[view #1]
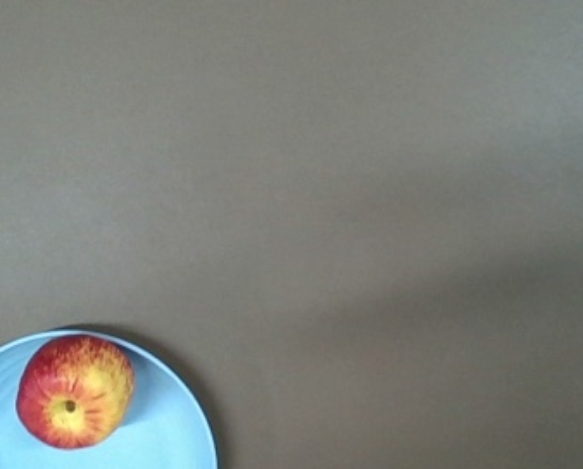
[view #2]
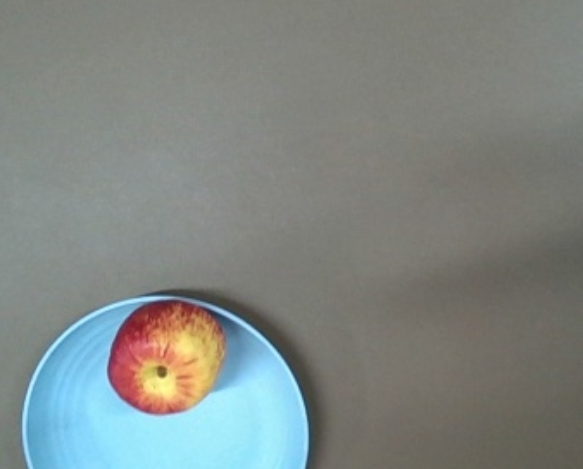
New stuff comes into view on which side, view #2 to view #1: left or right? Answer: right
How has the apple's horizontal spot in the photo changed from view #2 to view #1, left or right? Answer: left
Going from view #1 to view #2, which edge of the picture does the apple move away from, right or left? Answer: left
